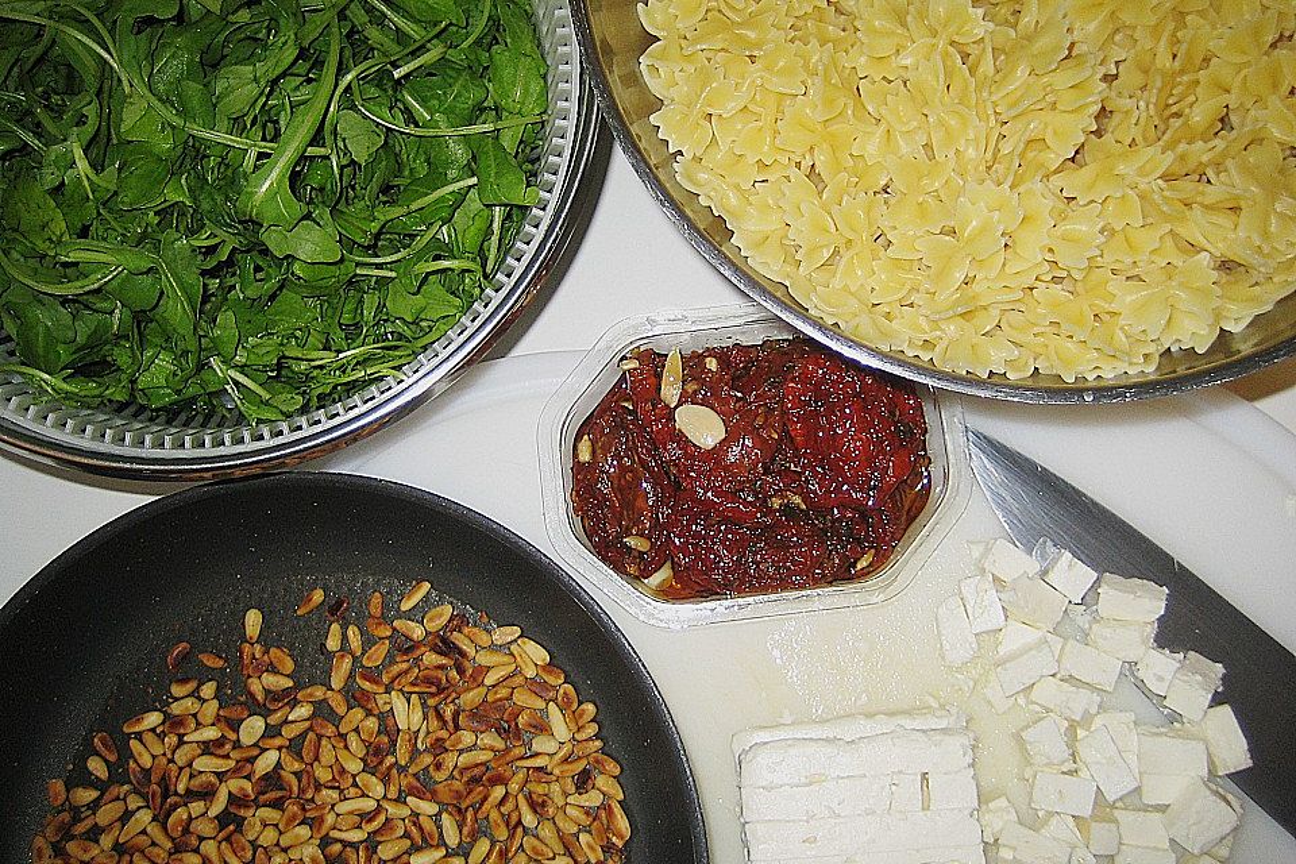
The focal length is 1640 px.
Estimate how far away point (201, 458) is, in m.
0.51
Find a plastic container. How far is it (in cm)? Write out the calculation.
Pixel: (753, 604)
Edge pixels: (539, 429), (952, 523)
Size in pixels = √((952 − 539)² + (523 − 429)²) = 424 px
Actual size ≈ 14.3 cm
Depth = focal length × actual size / size in pixels = 1640 × 14.3 / 424 = 55.3 cm
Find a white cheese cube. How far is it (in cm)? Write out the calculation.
Pixel: (1199, 817)
Edge pixels: (1167, 832), (1230, 803)
Size in pixels = √((1230 − 1167)² + (832 − 803)²) = 69 px
Actual size ≈ 2.3 cm
Depth = focal length × actual size / size in pixels = 1640 × 2.3 / 69 = 54.7 cm
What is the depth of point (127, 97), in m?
0.50
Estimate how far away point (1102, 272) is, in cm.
47.1
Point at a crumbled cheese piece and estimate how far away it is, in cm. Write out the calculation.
Pixel: (1106, 764)
Edge pixels: (1087, 733), (1125, 794)
Size in pixels = √((1125 − 1087)² + (794 − 733)²) = 72 px
Actual size ≈ 2.4 cm
Depth = focal length × actual size / size in pixels = 1640 × 2.4 / 72 = 54.7 cm
